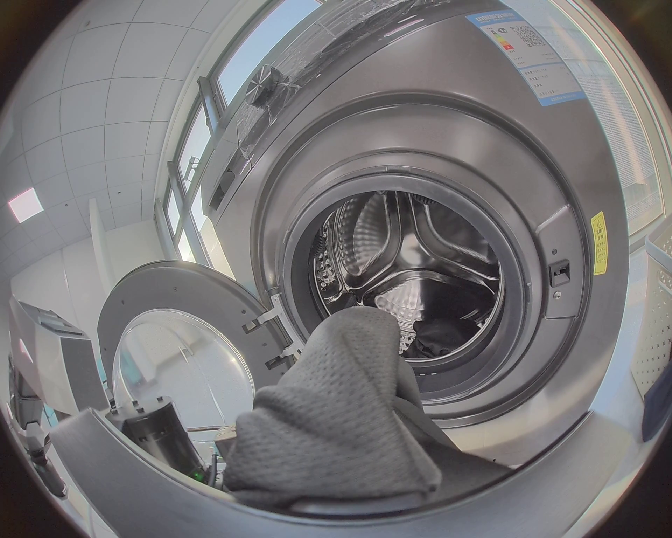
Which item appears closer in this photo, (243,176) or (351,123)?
(351,123)

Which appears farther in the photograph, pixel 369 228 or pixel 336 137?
pixel 369 228

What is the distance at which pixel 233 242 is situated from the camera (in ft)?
1.063

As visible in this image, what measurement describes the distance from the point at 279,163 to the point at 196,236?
2852 millimetres

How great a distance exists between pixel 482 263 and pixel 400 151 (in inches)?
14.86

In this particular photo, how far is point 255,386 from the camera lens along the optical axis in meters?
0.279

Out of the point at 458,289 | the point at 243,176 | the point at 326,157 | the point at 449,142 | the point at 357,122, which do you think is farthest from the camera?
the point at 458,289

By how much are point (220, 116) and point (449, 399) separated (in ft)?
7.467

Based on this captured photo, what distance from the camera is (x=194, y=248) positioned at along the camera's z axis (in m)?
2.206

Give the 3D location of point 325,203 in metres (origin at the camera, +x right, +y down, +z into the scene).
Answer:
(-0.012, -0.072, 0.195)

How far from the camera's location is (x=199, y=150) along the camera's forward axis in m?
1.499

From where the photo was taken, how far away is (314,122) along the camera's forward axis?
0.162 metres

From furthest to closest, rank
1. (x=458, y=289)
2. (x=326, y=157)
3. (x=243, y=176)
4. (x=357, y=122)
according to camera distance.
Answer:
(x=458, y=289), (x=243, y=176), (x=326, y=157), (x=357, y=122)

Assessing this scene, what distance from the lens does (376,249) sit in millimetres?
497

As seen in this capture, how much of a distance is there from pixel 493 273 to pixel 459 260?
0.305ft

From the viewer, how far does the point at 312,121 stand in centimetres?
16.2

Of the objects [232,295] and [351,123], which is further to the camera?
[232,295]

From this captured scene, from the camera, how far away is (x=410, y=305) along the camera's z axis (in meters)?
0.488

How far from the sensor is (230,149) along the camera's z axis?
0.762 feet

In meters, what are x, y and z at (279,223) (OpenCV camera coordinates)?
(-0.082, -0.064, 0.251)

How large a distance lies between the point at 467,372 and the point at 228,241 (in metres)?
0.458

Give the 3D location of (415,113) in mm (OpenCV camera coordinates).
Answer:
(68, -133, 119)

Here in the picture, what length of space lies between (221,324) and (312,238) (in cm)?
21.0
